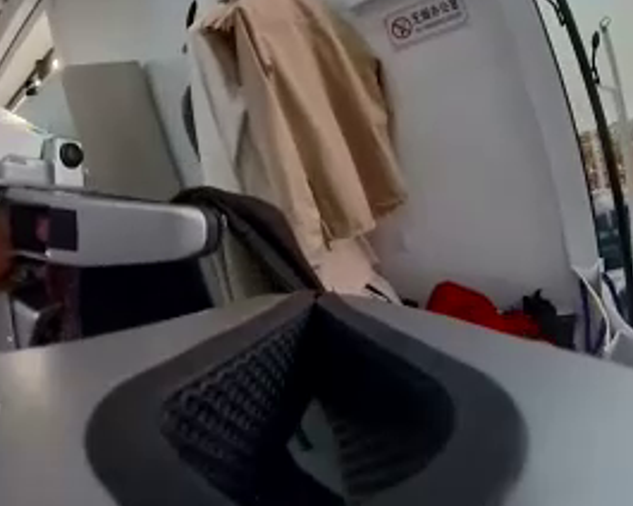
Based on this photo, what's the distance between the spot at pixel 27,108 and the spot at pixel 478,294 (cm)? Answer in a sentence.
It comes to 202 centimetres.
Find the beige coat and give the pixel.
295,113
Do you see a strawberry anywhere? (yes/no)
No
